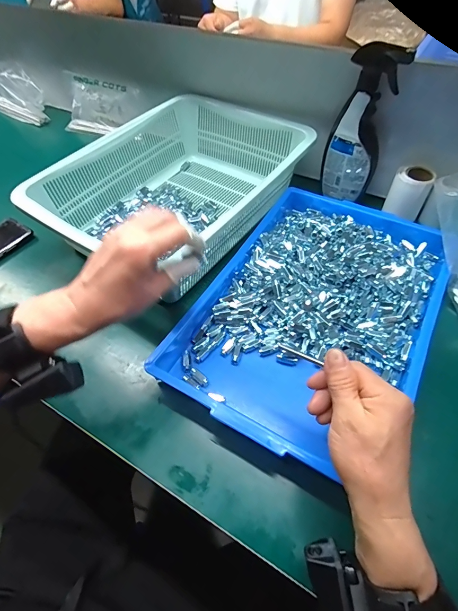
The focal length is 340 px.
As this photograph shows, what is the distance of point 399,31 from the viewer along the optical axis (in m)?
1.852

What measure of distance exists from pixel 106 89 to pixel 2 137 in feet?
1.724

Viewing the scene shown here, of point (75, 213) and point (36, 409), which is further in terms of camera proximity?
point (36, 409)

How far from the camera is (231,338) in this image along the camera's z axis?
466 millimetres

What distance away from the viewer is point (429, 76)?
1.630 feet

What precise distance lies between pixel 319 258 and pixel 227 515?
1.158 ft

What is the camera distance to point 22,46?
0.878 m

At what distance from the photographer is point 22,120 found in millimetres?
901

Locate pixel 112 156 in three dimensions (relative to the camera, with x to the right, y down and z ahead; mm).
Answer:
(-213, -271, 617)

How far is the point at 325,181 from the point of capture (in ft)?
2.091

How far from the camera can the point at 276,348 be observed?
45.7cm

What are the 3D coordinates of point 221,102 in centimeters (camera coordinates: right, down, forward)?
(-1.5, -40.3, 67.4)

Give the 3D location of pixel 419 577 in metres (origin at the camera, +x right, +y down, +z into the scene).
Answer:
(0.133, 0.191, 0.238)

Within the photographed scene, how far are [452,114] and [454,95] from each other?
2.5cm

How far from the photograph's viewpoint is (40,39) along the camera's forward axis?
0.840 m

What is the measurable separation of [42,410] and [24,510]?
755 millimetres

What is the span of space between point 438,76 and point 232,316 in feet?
1.509

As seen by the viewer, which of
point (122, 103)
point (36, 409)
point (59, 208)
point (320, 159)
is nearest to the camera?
point (59, 208)

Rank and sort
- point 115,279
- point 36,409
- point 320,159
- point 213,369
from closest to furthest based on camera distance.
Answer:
1. point 115,279
2. point 213,369
3. point 320,159
4. point 36,409

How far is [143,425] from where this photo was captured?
1.364 ft

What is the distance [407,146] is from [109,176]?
519mm

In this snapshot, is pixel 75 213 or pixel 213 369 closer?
pixel 213 369

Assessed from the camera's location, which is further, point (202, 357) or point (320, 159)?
point (320, 159)
